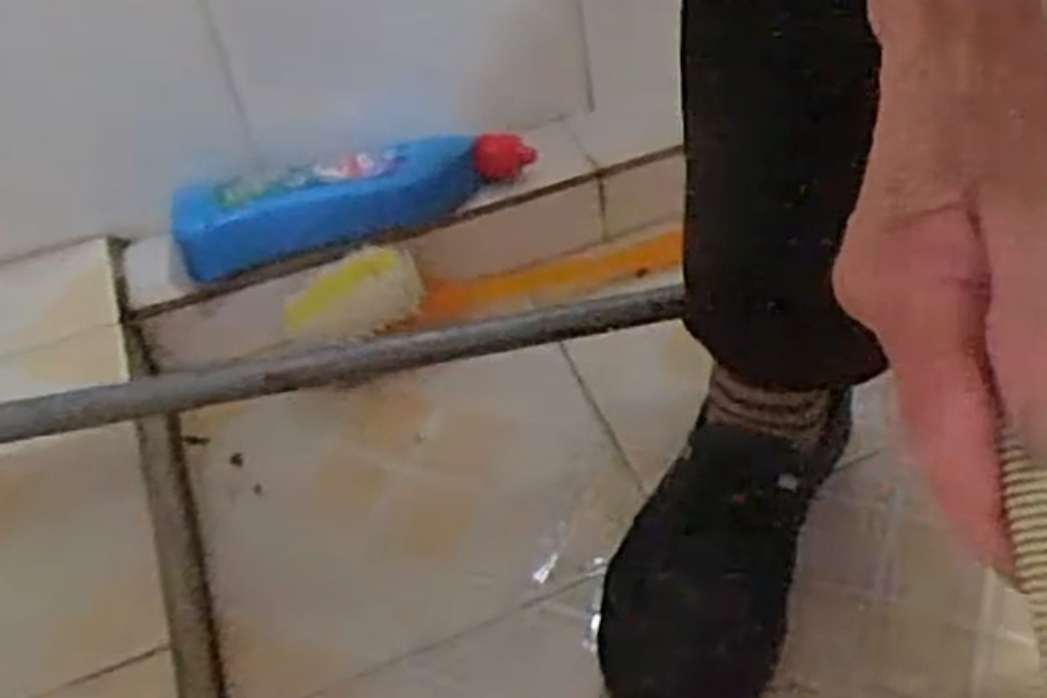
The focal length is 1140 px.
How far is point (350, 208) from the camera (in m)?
0.779
